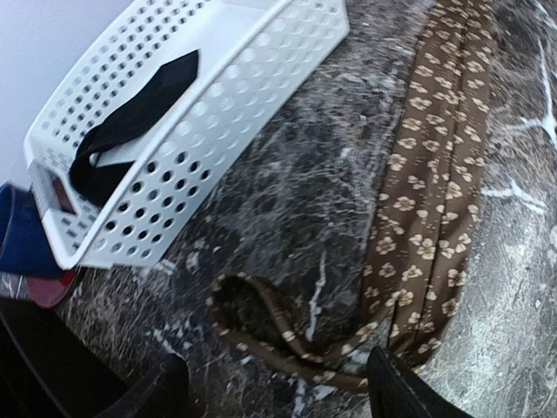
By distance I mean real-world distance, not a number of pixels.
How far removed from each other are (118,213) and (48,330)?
17.9 centimetres

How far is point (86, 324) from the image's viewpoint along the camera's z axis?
0.797 feet

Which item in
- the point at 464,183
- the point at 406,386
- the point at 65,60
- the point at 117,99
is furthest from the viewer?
the point at 65,60

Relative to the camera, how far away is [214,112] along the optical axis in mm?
175

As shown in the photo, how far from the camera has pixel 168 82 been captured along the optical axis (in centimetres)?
29.0

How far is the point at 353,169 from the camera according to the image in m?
0.19

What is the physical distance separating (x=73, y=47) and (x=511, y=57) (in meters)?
0.56

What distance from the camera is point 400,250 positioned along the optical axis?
16.0cm

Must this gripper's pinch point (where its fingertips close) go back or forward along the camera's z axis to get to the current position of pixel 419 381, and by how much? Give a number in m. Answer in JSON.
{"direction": "back", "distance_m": 0.028}

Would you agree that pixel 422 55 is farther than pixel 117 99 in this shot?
No

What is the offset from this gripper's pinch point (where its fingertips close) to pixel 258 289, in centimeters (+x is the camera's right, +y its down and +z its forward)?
(-0.9, -0.9, 7.4)

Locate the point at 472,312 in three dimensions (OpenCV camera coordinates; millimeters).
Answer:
(118, 60, 141)

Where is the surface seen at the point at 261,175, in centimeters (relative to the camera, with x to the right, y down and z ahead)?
(-0.7, -2.5, 21.8)

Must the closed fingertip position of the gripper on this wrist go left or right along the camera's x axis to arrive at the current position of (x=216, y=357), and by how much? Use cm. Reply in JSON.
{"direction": "left", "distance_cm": 4.1}

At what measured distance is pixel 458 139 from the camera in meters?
0.17

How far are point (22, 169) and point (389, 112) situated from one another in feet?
1.77

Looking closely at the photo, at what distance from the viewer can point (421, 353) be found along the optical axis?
131 millimetres

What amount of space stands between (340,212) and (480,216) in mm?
92

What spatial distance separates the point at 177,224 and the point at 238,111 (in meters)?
0.09

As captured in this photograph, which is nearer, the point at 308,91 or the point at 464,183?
the point at 464,183

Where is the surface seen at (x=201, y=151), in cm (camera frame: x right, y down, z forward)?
(-4.5, -3.8, 18.8)

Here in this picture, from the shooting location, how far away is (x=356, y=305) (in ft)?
0.55

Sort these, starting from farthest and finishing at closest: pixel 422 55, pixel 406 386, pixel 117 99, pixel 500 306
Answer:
pixel 117 99 > pixel 422 55 > pixel 500 306 > pixel 406 386

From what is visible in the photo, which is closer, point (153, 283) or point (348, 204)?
point (348, 204)

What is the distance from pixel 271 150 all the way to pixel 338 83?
77mm

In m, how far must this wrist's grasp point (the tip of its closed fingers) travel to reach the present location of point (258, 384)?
0.10

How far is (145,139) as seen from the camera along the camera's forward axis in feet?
0.90
